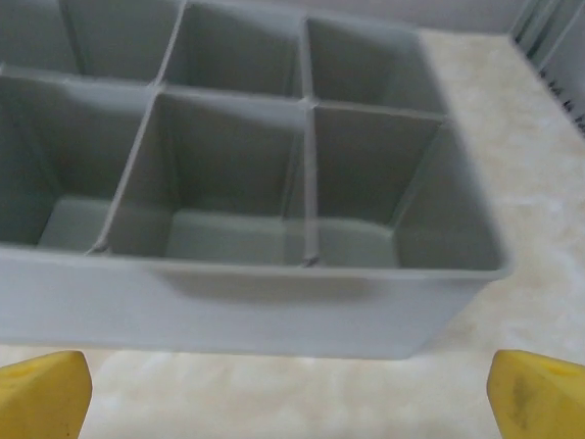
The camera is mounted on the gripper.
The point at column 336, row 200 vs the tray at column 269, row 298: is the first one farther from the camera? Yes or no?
yes
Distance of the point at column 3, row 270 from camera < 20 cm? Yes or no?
yes
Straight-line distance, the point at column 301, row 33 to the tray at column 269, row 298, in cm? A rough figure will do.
14 cm
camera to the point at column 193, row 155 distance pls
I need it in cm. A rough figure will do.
18 cm
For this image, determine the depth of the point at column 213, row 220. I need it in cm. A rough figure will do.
22 cm
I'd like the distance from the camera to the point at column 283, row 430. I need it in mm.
160 mm
